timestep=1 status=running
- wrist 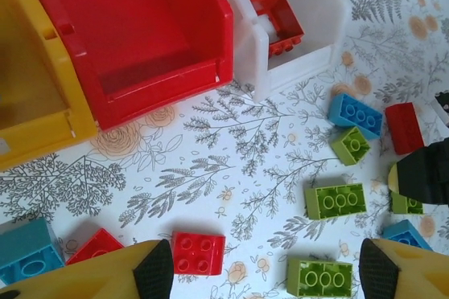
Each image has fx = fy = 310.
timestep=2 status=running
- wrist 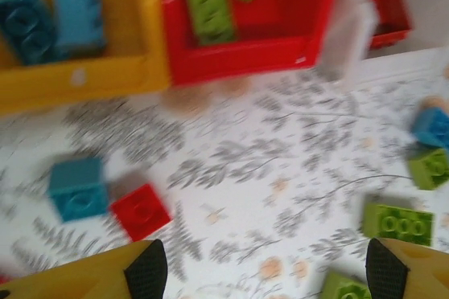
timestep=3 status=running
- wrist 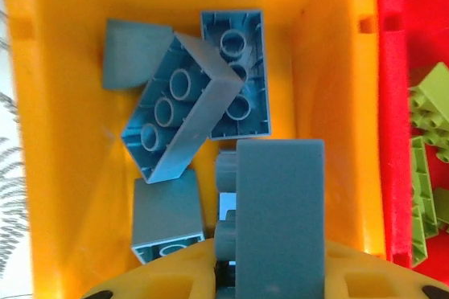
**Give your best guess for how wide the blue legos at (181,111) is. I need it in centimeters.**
3.6 centimeters

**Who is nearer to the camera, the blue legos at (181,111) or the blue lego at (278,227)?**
The blue lego

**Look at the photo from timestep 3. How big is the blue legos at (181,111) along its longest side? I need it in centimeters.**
6.9 centimeters

